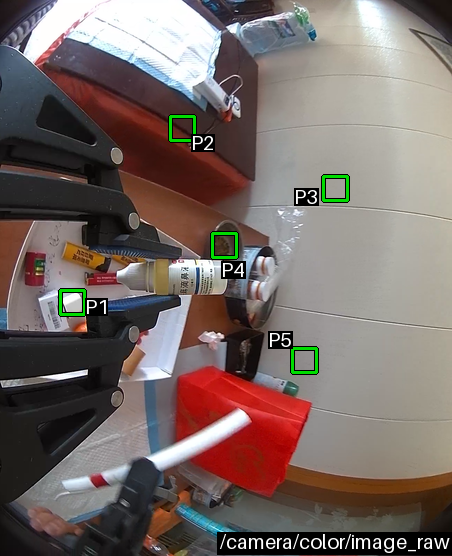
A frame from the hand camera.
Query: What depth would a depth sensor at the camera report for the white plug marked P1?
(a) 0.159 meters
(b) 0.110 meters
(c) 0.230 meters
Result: c
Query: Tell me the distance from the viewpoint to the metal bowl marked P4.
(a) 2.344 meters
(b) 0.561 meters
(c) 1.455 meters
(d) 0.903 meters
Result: b
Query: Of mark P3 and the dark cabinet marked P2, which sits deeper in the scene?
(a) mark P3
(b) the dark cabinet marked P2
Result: a
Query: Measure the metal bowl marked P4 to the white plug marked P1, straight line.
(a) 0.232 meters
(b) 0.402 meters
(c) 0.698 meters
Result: b
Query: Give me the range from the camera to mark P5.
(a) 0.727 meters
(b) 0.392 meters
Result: a
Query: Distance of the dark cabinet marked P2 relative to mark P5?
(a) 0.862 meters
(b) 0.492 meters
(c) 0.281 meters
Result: a
